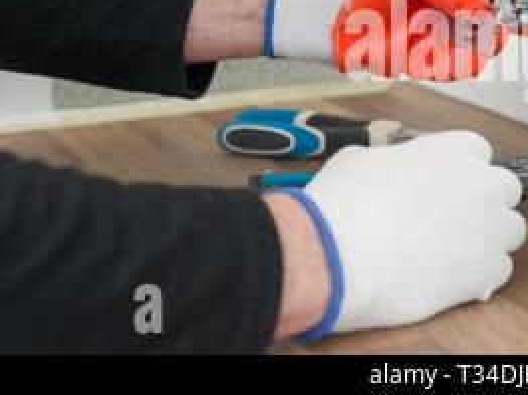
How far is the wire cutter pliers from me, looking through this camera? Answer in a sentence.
Relative to the camera, the wire cutter pliers sits at a depth of 127.7cm.
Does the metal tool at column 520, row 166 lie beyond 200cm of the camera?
No.
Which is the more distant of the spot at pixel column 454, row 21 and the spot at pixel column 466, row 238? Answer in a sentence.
From the camera's viewpoint, the farther of the spot at pixel column 454, row 21 and the spot at pixel column 466, row 238 is the spot at pixel column 454, row 21.
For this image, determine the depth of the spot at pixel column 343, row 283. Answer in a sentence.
The range from the camera to the spot at pixel column 343, row 283 is 98.8cm.
